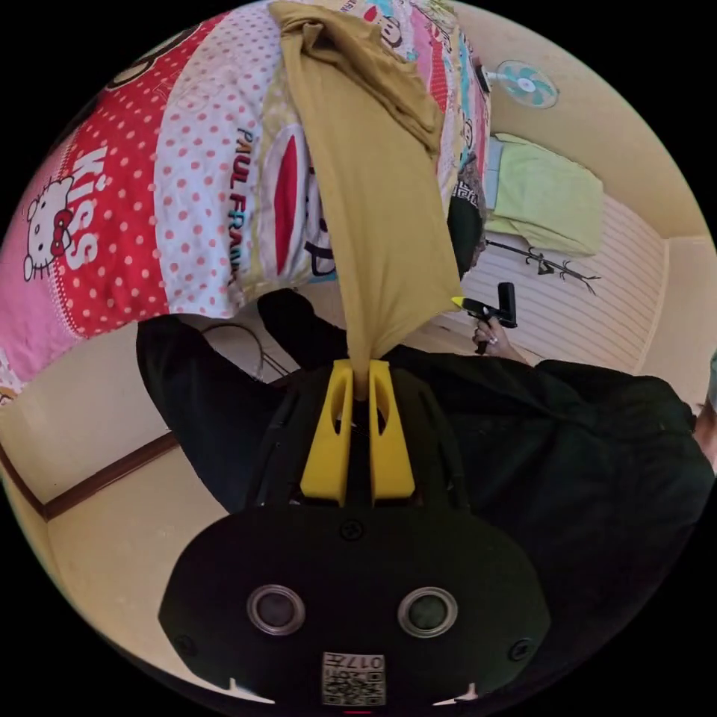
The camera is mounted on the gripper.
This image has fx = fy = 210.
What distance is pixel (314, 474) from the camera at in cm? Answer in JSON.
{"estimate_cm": 6.5}
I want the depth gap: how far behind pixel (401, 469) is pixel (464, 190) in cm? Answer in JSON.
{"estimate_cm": 45.8}
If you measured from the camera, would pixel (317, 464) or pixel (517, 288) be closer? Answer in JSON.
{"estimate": "pixel (317, 464)"}
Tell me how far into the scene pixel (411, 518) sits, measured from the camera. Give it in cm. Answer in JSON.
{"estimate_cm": 4.8}
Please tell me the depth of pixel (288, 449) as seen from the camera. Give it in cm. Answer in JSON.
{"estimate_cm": 7.2}
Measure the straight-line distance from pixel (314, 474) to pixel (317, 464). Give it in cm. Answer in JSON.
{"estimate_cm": 0.4}
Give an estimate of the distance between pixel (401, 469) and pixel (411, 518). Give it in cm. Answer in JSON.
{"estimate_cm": 2.0}
